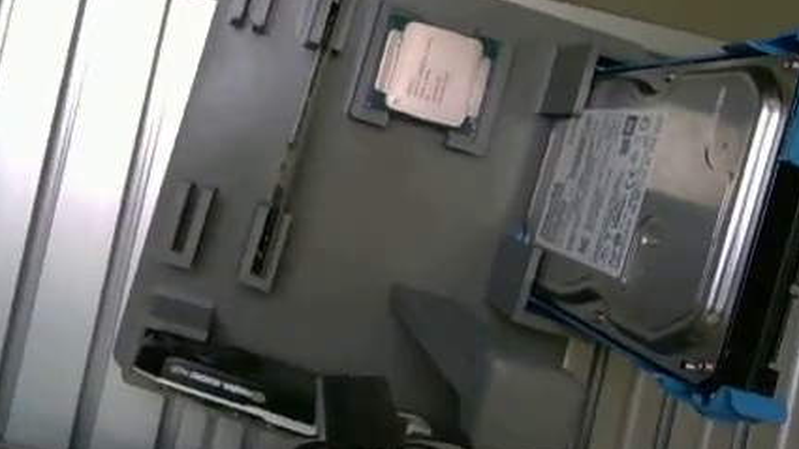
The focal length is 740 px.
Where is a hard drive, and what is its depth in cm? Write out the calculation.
Position in the image: (673, 226)
Opposite edges: (635, 353), (720, 61)
Size in the image = sqrt((720 - 635)^2 + (353 - 61)^2) = 304 px
True size: about 10.0 cm
Distance = focal length * true size / size in the image = 740 * 10.0 / 304 = 24.3 cm
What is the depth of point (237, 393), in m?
0.271
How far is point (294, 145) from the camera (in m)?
0.328
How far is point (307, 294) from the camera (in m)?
0.347
